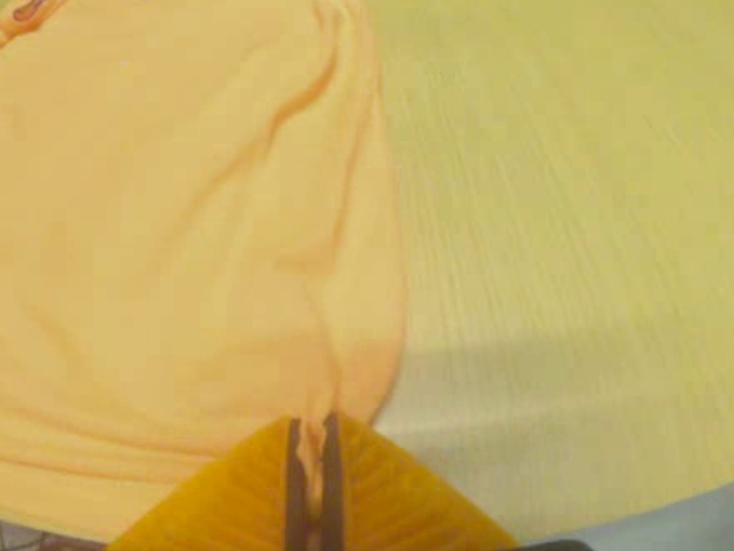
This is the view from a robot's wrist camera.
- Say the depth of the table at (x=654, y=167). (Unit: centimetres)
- Roughly 21.9cm from the viewpoint.
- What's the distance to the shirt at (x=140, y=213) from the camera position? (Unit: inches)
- About 8.5in.
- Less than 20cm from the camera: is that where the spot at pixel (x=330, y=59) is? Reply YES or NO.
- NO
